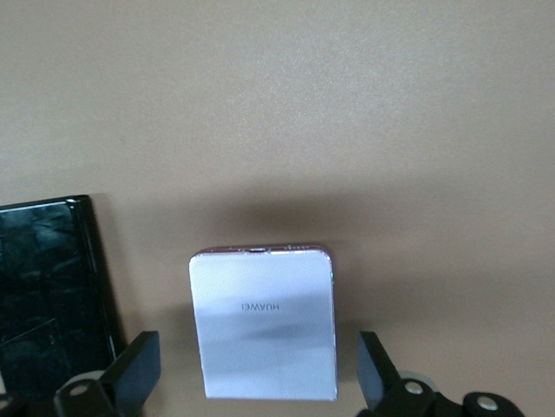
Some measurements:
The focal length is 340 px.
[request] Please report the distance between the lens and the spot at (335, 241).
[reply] 17.8 centimetres
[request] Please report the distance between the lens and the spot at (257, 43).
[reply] 16.3 centimetres
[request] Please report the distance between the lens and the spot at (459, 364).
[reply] 18.5 centimetres
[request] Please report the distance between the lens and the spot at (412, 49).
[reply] 15.8 centimetres
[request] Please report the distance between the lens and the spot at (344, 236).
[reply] 17.8 centimetres
